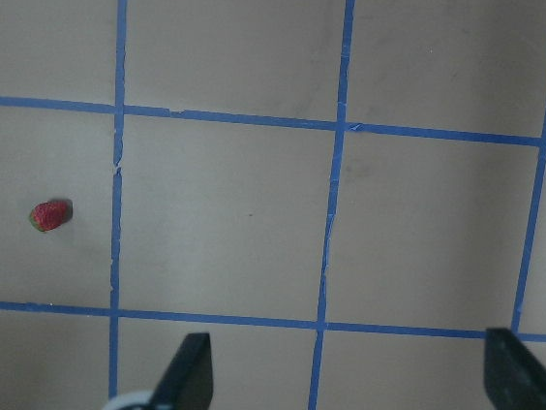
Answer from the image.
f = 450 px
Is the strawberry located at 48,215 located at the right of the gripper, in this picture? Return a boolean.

False

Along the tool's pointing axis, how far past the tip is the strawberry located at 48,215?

0.317 m

